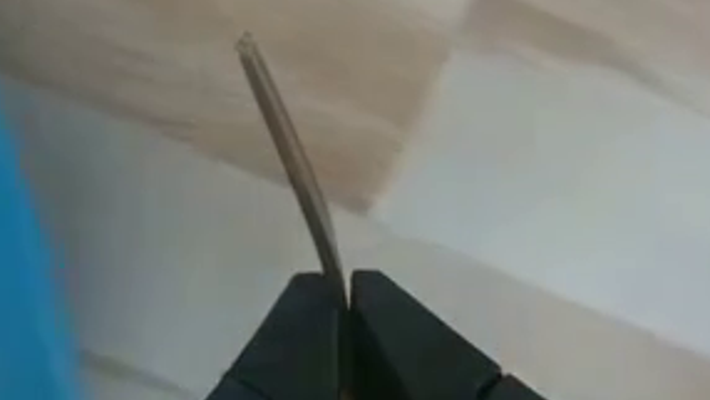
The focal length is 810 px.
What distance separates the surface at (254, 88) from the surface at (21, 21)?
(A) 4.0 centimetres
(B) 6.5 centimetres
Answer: A
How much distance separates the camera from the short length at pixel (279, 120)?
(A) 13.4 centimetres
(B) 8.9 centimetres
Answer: A
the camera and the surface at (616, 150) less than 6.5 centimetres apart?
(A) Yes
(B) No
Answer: B
